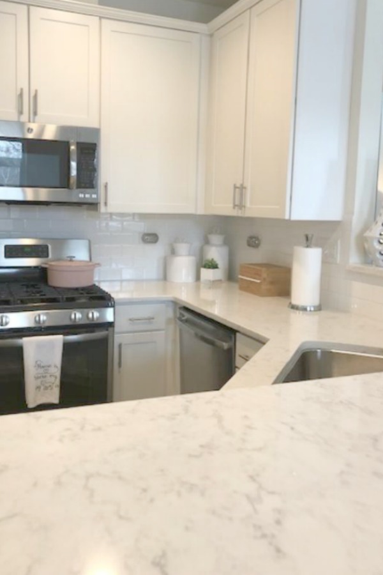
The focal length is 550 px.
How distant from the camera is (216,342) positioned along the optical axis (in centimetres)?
245

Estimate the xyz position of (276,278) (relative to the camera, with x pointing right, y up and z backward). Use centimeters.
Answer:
(44, 5, -290)

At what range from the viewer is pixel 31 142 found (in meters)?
2.83

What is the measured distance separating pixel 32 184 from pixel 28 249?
1.41 feet

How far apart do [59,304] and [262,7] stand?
171cm

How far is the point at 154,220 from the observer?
349cm

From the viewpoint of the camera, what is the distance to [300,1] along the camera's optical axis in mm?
2367

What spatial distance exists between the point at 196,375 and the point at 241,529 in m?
2.09

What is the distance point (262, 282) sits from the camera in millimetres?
2896

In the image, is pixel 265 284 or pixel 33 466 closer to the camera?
pixel 33 466

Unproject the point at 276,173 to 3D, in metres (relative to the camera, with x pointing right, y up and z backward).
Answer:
(0.39, 0.53, -2.56)

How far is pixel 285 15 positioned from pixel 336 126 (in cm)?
54

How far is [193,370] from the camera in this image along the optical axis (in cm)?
275

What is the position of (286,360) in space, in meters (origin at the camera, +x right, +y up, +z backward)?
(0.30, -0.23, -1.76)

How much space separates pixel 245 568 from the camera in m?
0.58

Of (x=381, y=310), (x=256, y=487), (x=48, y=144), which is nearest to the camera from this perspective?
(x=256, y=487)

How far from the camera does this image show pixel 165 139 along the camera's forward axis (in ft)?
10.4

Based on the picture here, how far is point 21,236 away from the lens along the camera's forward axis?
3154 millimetres

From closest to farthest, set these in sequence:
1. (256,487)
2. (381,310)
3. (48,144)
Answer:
(256,487)
(381,310)
(48,144)

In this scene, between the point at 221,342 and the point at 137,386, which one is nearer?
the point at 221,342

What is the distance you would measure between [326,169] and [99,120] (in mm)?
1262

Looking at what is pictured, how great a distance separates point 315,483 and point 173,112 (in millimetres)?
2735

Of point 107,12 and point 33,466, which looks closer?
point 33,466
